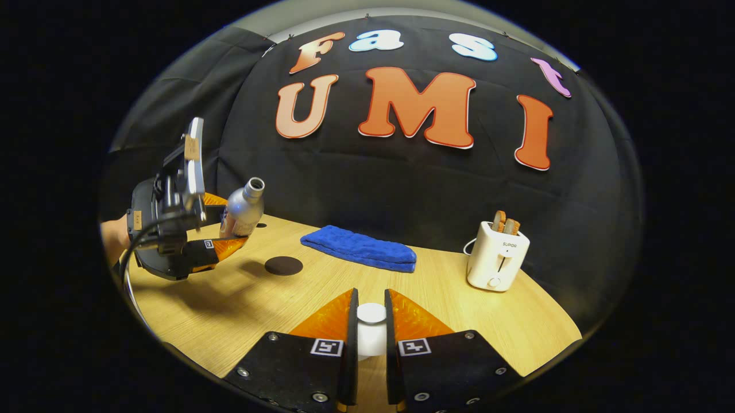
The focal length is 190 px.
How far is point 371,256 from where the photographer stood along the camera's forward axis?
0.504 m

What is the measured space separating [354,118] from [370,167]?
208 millimetres

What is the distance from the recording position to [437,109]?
0.460m

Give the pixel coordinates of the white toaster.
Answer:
(497,263)

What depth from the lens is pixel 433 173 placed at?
542 mm

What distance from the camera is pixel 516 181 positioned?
43.9cm

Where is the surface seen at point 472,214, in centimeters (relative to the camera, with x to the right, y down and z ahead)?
(34.7, 1.3, 53.9)

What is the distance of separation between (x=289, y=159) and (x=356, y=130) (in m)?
0.308

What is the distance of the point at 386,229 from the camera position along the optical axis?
2.164 feet

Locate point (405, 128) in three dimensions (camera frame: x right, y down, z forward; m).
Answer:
(0.119, -0.301, 0.521)

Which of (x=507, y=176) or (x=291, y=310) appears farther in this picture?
(x=507, y=176)

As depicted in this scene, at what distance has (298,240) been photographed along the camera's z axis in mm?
595

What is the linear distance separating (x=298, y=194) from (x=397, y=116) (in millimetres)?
506

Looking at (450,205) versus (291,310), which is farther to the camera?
(450,205)

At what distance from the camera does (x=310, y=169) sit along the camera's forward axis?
66.0cm

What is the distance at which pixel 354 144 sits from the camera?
23.25 inches

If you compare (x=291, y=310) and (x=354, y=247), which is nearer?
(x=291, y=310)

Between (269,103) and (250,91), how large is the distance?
19.3 centimetres
